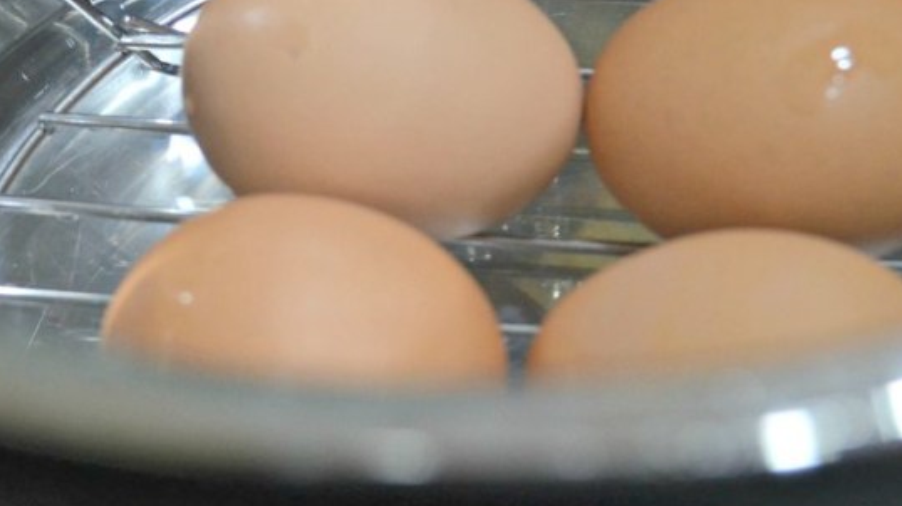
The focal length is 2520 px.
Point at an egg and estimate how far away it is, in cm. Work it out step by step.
Pixel: (307, 300)
Opposite edges: (121, 283), (495, 317)
Size in pixels = √((495 - 121)² + (317 - 283)²) = 376 px
True size ≈ 5.3 cm
Depth = focal length · true size / size in pixels = 2520 · 5.3 / 376 = 35.5 cm
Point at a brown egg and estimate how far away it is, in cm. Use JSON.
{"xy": [723, 307], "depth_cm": 34.9}
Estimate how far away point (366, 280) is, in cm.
35.5
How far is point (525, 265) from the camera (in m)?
0.46
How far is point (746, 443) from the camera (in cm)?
27.7
